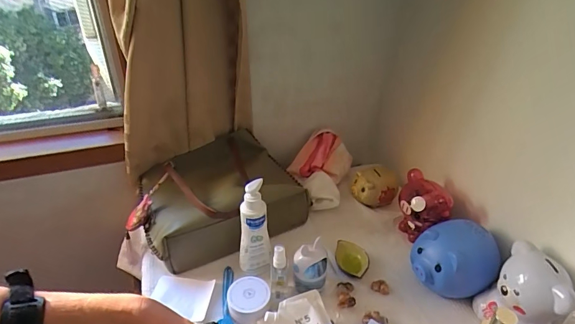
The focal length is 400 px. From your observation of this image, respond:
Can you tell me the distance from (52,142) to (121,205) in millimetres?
220

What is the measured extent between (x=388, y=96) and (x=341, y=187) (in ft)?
0.950

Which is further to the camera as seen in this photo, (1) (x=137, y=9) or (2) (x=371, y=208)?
(2) (x=371, y=208)

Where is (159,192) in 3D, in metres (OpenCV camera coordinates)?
(-0.286, 0.068, 0.894)

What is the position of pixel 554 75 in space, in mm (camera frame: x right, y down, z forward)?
(634, -206, 949)

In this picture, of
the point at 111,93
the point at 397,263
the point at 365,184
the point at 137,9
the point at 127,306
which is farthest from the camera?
the point at 111,93

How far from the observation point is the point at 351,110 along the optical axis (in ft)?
3.788

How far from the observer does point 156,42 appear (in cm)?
74.2

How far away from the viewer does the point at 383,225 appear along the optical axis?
0.928 m

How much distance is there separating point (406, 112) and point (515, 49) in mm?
318

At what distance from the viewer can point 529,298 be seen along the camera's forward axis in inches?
24.50

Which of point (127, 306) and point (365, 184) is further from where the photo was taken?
point (365, 184)

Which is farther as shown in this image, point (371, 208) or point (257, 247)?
point (371, 208)

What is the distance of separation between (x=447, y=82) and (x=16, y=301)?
3.197 feet

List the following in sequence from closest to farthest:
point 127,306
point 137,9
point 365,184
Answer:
point 127,306, point 137,9, point 365,184

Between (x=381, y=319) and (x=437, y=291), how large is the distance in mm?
124

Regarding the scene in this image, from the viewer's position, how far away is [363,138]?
1282 millimetres

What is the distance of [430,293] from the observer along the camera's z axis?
29.85 inches

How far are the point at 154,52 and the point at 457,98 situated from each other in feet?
2.491

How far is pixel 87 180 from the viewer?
3.103 ft

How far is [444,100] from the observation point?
3.509 feet

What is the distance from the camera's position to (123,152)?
3.065ft

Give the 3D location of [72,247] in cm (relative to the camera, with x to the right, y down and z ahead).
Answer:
(-53.2, 21.2, 98.8)
